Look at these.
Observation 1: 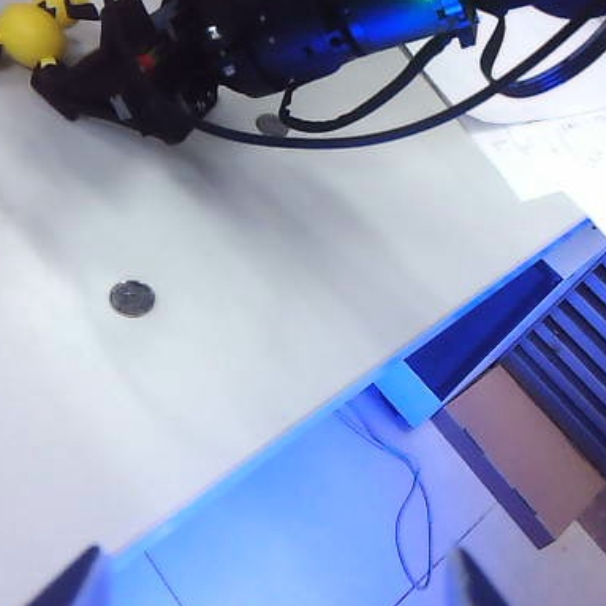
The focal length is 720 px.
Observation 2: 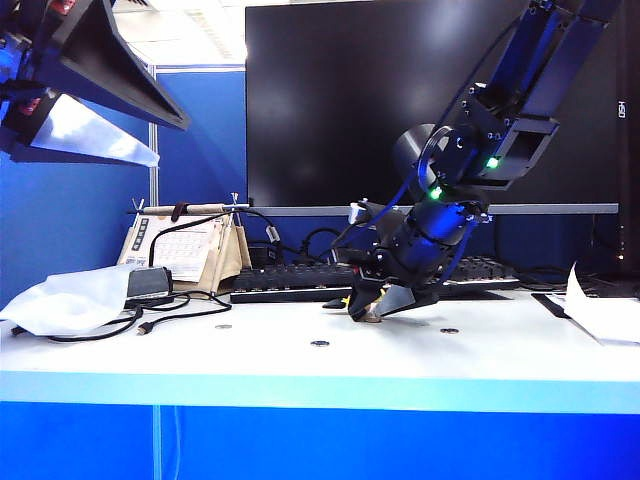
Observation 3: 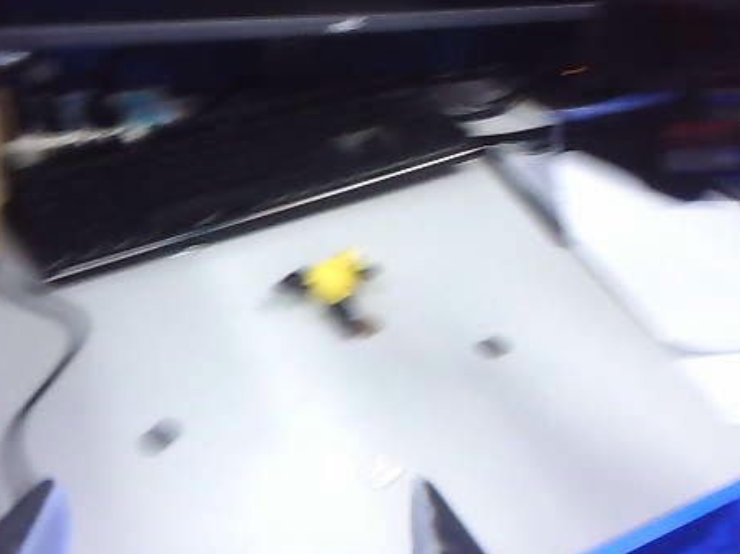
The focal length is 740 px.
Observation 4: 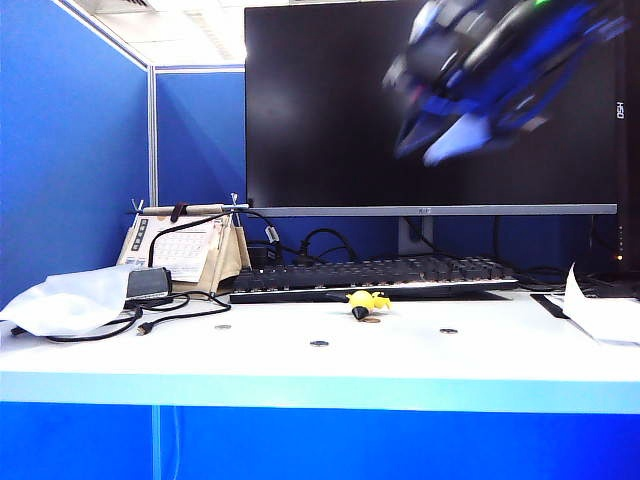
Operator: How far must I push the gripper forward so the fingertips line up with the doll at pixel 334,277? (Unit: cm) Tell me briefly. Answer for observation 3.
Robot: About 38.2 cm along the axis.
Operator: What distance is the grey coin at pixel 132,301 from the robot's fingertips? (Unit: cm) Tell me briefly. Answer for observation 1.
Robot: The fingertips are 23.0 cm from the grey coin at pixel 132,301.
